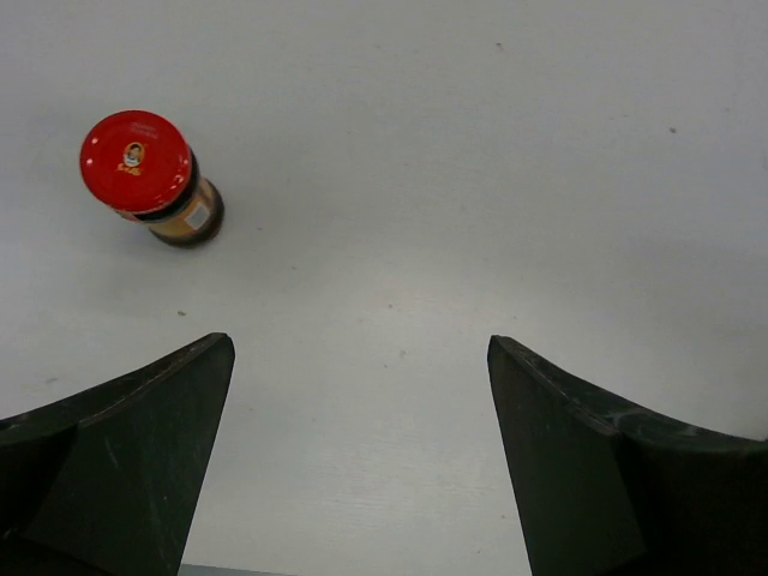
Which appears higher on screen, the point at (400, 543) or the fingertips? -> the fingertips
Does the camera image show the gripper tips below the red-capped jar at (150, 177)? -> yes
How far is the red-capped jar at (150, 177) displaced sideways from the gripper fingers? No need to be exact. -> 5 inches left
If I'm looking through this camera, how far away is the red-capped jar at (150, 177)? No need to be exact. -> 12 inches
